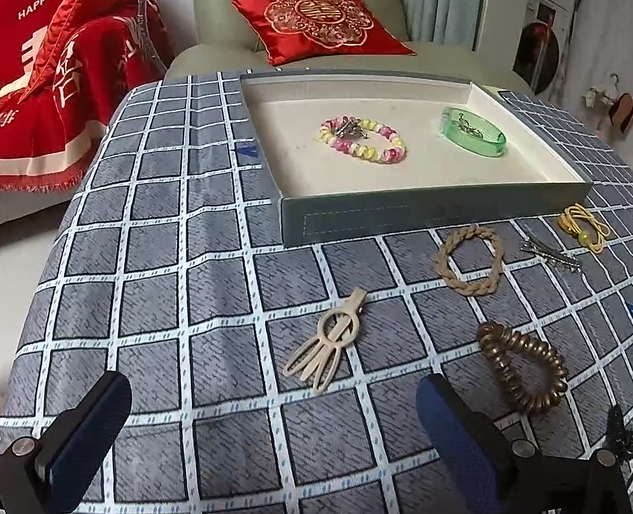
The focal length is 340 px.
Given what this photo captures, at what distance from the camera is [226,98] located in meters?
0.339

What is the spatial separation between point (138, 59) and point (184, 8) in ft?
2.725

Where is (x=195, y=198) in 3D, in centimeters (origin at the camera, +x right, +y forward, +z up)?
(-8.1, 22.0, 4.1)

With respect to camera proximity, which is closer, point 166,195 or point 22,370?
point 22,370

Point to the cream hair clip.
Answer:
(327,341)

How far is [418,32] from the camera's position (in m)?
1.112

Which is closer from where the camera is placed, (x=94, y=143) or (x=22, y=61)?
(x=94, y=143)

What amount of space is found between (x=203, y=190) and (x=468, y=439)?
21.5cm

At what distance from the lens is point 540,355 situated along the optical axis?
142mm

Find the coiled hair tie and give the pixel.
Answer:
(523, 368)

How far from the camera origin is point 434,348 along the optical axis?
6.22 inches

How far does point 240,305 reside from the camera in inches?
6.54

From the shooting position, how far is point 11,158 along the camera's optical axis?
600mm

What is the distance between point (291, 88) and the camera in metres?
0.320

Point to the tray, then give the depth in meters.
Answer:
(434, 214), 0.204 meters

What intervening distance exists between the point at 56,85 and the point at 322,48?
0.663m

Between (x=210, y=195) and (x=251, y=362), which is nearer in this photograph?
(x=251, y=362)

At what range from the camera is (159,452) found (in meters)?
0.115

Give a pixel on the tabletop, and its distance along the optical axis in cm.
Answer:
[169, 286], 17.3 cm

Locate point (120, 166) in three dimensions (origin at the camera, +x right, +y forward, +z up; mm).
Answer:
(-155, 236, 76)

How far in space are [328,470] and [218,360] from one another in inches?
2.73
